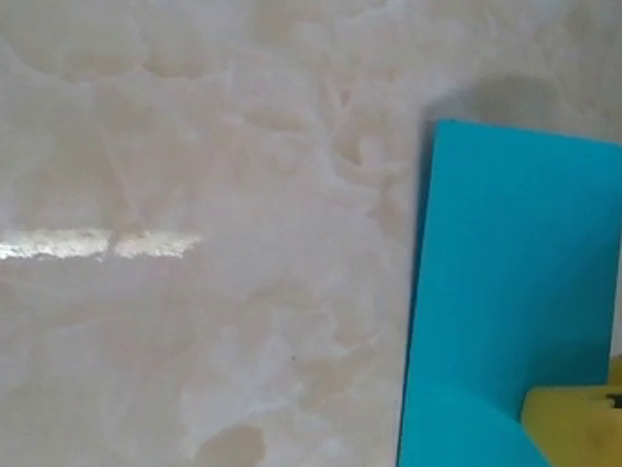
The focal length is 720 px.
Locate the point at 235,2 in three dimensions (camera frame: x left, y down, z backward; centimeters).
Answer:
(2.2, -6.7, -20.4)

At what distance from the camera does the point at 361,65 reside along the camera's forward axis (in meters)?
0.242

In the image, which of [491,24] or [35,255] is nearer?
[35,255]

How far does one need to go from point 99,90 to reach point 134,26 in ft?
0.066

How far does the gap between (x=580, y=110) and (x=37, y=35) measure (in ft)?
0.875

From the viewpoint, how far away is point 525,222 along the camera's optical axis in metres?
0.268

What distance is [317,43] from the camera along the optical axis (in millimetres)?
227

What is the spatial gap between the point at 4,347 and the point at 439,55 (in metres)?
0.186

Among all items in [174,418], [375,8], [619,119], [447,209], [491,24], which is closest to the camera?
[174,418]

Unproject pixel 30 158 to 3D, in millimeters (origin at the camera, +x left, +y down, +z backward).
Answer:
(67, -18, -165)

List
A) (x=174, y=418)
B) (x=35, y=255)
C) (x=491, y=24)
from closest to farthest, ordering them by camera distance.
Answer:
(x=35, y=255)
(x=174, y=418)
(x=491, y=24)

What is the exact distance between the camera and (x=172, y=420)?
0.656ft

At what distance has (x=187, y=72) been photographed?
19.4 cm

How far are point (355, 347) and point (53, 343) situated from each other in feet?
0.357

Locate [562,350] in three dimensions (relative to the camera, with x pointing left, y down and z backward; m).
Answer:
(-0.088, 0.041, -0.268)

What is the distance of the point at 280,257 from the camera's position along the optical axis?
223mm

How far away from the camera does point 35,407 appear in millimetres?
172

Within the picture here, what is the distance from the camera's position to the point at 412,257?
10.51 inches

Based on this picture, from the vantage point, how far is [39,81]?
165mm

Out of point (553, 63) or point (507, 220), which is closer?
point (507, 220)

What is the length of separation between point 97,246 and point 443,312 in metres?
0.136

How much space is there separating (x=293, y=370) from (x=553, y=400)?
86 mm

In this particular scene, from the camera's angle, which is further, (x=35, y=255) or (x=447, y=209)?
(x=447, y=209)
